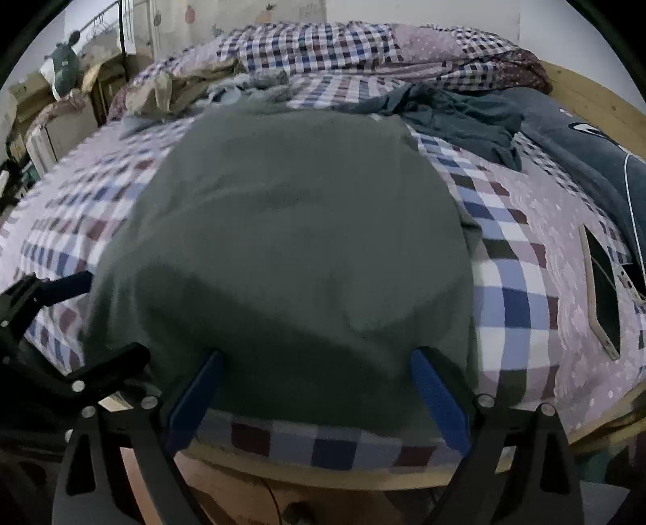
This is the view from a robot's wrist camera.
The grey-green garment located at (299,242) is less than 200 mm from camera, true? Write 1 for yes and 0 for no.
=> 1
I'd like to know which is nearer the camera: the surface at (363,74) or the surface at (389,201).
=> The surface at (389,201).
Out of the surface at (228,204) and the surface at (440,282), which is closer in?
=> The surface at (440,282).
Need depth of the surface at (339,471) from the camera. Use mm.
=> 121 mm.
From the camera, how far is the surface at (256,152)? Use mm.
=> 162 mm.
